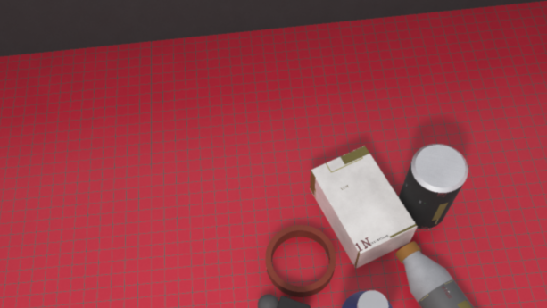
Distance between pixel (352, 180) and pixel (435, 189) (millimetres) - 116 mm
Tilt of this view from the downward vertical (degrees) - 30°
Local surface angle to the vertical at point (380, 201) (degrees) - 90°
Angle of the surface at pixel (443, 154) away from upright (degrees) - 90°
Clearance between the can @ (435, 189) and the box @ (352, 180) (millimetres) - 7 mm
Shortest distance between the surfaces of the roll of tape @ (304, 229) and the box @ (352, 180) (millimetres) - 16 mm
